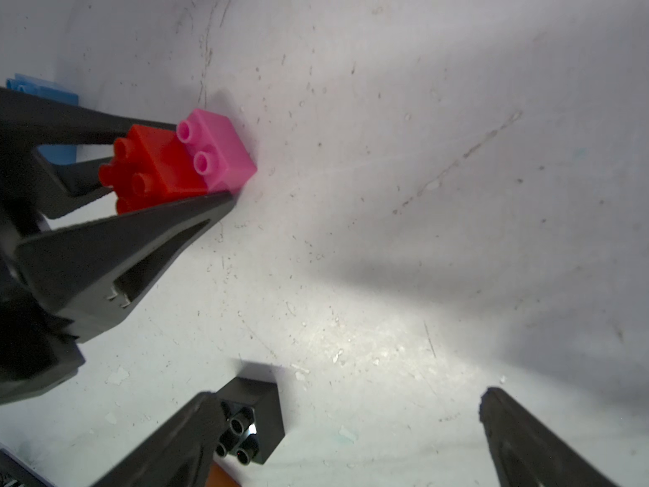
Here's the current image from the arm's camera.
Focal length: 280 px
### Horizontally speaking, is the pink brick located at 205,131 right of the tool tip? True or false?
false

### How much more forward travel do the fingers need to be level with the pink brick located at 205,131 in metres? Just the number.
0.07

### Point the gripper at the pink brick located at 205,131: going by the camera picture, up or down?
up

